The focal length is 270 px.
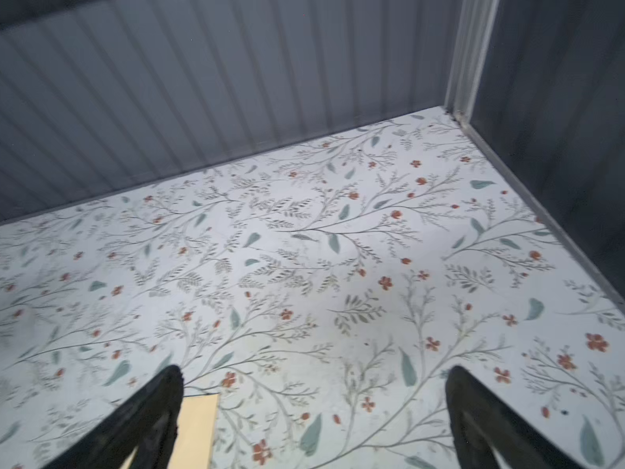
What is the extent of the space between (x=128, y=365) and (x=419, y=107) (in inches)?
25.07

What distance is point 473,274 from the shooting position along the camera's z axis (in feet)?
1.012

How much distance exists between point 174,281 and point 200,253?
0.171ft

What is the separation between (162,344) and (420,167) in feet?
1.453

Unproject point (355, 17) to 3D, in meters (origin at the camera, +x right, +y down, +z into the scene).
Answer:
(0.070, -0.326, 0.417)

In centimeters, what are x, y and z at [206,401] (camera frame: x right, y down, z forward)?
(-11.4, 16.9, 29.2)

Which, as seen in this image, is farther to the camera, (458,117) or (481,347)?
(458,117)

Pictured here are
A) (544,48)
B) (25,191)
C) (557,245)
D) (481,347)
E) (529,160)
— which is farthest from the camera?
(25,191)

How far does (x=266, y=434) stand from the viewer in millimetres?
262

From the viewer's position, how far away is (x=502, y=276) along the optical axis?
0.301 meters

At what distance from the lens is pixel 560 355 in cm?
24.8

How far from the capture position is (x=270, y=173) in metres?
0.500

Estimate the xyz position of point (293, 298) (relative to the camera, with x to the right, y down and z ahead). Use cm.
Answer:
(-2.4, 7.7, 34.1)

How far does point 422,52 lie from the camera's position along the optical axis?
1.529ft

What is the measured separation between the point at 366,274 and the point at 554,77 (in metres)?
0.328

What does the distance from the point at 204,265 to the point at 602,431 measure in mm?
452

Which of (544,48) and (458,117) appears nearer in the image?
(544,48)

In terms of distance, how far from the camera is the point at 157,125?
1.687ft

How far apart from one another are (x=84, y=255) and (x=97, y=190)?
0.207 metres

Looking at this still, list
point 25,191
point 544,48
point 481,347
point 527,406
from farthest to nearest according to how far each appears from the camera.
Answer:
1. point 25,191
2. point 544,48
3. point 481,347
4. point 527,406

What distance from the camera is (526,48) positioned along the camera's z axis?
1.160 ft

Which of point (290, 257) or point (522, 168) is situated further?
point (522, 168)

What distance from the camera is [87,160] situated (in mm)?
551
